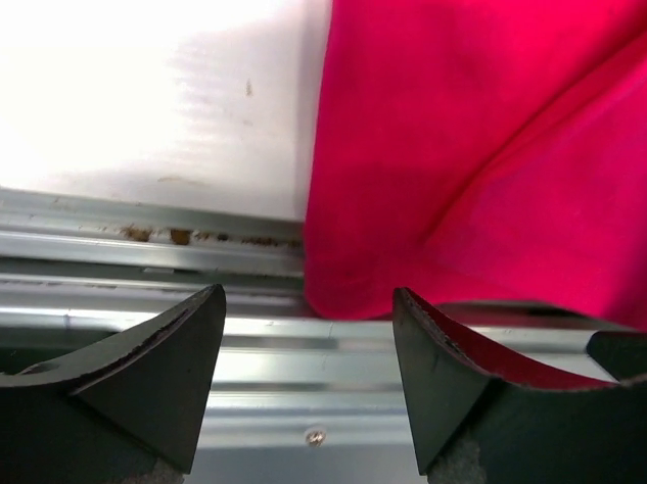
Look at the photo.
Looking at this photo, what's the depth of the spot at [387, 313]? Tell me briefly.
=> Around 17.1 cm.
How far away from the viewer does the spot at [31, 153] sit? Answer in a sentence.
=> Its depth is about 11.8 cm.
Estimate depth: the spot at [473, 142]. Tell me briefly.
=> Depth: 13.3 cm.
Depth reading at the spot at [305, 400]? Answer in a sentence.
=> The camera is 19.5 cm from the spot at [305, 400].
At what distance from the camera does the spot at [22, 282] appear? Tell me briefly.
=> Roughly 15.2 cm.
